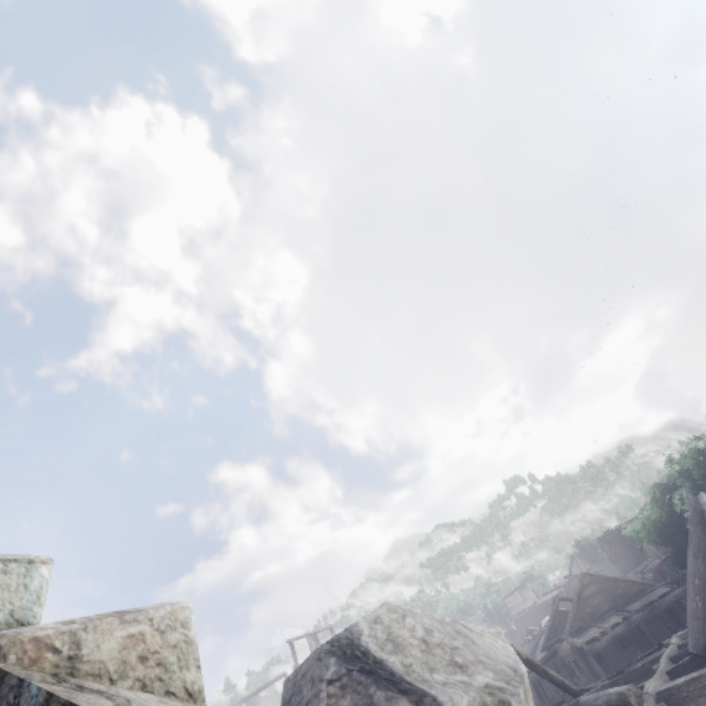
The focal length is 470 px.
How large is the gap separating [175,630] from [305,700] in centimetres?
116

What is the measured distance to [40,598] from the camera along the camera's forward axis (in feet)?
8.69

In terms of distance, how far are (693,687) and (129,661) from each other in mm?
15736

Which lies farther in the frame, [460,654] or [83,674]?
[83,674]

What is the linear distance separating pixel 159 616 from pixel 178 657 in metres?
0.16

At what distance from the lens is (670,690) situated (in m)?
12.6

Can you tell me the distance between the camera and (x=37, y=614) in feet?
8.54

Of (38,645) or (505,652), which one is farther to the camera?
(38,645)

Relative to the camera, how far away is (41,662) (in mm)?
1469

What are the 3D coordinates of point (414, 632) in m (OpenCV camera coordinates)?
(0.13, 0.62, 1.10)

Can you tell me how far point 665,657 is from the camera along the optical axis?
16.5 meters

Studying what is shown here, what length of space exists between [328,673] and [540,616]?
305 ft

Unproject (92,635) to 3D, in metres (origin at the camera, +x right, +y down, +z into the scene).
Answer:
(-0.89, 0.95, 1.63)

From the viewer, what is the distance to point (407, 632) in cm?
110

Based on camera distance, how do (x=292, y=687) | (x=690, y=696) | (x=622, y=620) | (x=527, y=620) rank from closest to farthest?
1. (x=292, y=687)
2. (x=690, y=696)
3. (x=622, y=620)
4. (x=527, y=620)

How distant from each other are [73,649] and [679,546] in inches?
2292

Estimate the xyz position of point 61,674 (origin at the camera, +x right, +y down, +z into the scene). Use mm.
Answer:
(-908, 988, 1492)

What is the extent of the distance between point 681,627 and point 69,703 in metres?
50.4

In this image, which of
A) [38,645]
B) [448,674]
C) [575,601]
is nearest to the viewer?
[448,674]

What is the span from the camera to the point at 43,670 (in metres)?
1.46

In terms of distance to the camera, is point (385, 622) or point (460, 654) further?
point (385, 622)

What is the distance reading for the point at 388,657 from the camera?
1013 millimetres

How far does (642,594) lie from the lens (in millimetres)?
38651
